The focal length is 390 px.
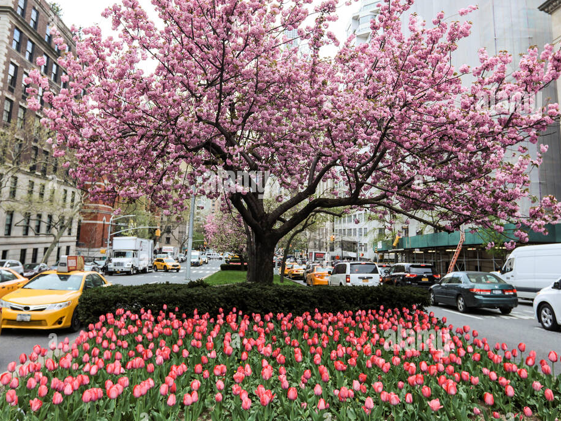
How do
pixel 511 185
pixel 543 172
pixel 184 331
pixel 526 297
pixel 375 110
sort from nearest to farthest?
1. pixel 184 331
2. pixel 375 110
3. pixel 511 185
4. pixel 526 297
5. pixel 543 172

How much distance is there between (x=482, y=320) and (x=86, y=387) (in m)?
13.8

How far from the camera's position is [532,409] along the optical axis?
16.1 ft

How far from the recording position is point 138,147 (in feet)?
30.5

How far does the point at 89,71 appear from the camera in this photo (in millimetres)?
8865

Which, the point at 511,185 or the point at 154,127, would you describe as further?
the point at 511,185

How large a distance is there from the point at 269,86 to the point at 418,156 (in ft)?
13.6

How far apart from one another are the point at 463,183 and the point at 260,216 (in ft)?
17.3

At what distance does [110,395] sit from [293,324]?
15.8 feet

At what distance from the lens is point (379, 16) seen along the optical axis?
34.2ft

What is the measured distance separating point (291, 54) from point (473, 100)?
176 inches

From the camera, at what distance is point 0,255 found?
3125cm

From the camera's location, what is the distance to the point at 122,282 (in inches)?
1022

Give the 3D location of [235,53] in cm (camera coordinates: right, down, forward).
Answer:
(-101, -342, 844)

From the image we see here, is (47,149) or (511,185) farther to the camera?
(47,149)

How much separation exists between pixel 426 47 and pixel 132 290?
9094 mm

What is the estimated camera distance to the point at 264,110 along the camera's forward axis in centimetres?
975

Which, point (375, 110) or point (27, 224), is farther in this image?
point (27, 224)

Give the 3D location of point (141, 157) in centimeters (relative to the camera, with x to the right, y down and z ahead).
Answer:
(-351, -133, 945)

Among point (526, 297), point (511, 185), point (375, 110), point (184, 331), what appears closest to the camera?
point (184, 331)

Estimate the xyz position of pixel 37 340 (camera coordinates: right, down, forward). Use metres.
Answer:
(-5.61, 3.00, 8.37)

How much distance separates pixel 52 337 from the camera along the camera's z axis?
5.29m

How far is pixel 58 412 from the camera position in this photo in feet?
10.9
